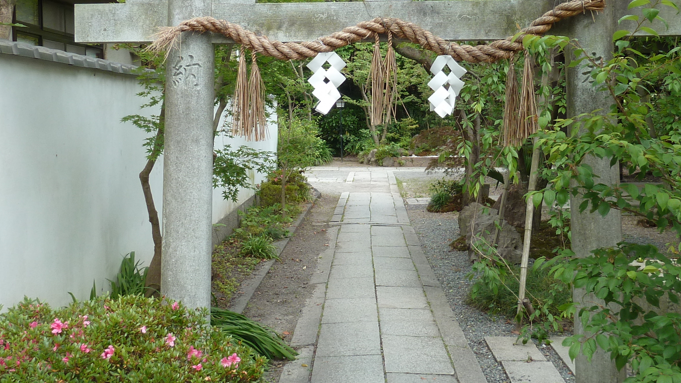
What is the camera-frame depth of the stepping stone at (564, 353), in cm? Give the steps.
Opposite edges: (558, 336), (574, 374)
True span across the view ~ 31.5 cm
Apparent span = sqrt((574 - 558)**2 + (374 - 336)**2) = 41 px
Focal length ~ 690 px
Depth = focal length * true span / apparent span = 690 * 31.5 / 41 = 530.1 cm
